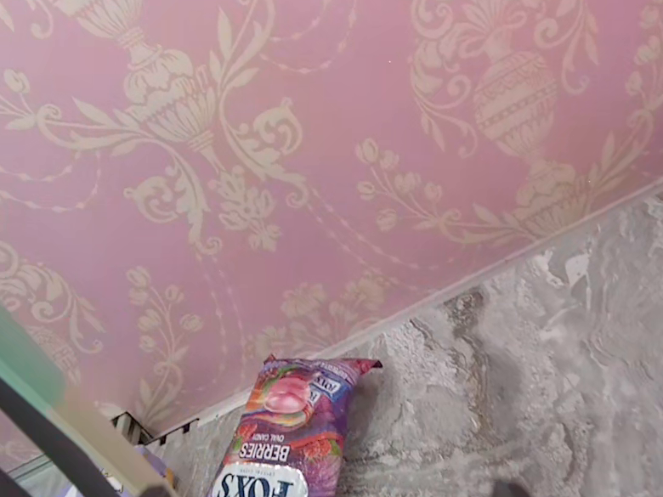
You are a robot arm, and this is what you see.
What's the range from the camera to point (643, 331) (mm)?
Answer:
About 434 mm
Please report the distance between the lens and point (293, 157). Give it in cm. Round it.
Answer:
About 54 cm
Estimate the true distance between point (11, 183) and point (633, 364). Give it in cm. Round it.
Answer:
About 54 cm
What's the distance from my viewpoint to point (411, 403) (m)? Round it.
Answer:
About 0.49 m
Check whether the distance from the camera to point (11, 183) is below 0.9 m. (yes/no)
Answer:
Yes
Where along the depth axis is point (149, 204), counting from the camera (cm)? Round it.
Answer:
About 55 cm
